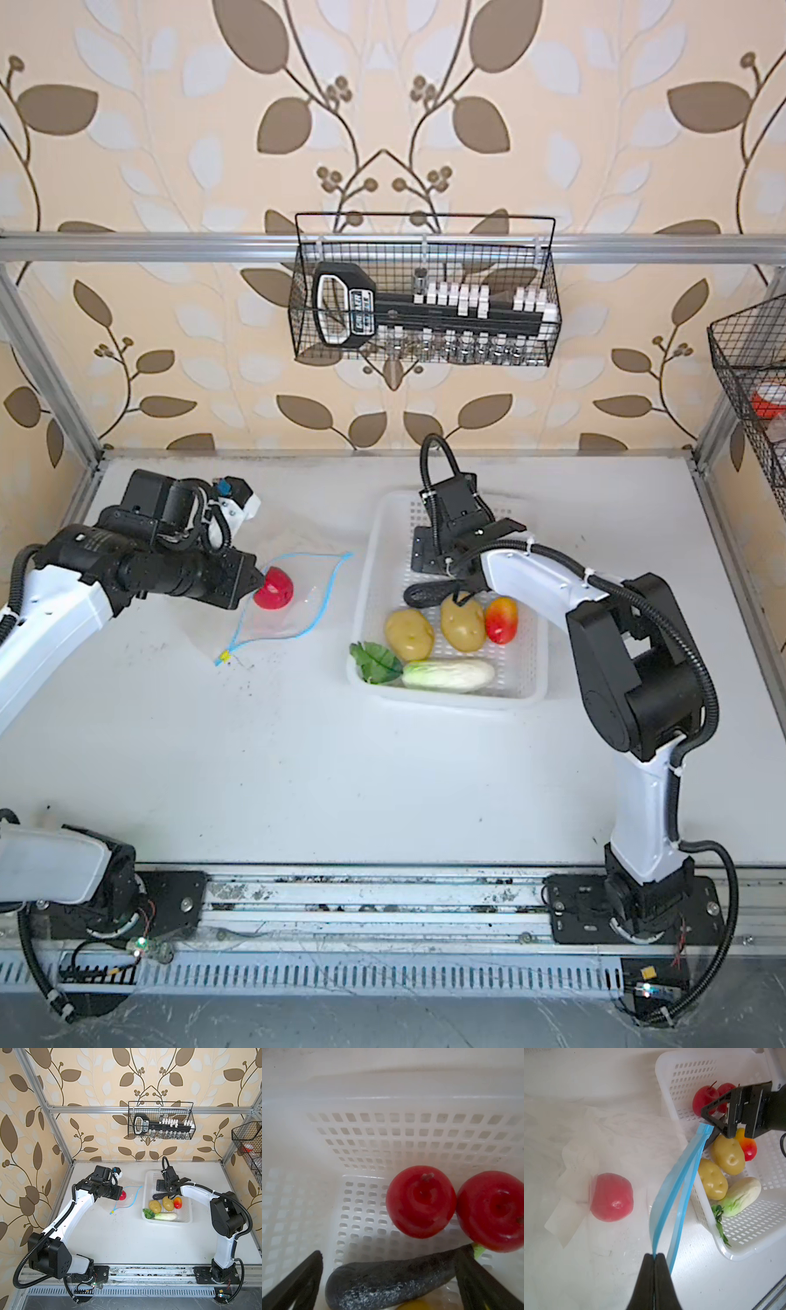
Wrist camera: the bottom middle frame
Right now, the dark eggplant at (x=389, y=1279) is 5.0 cm from the gripper tips.
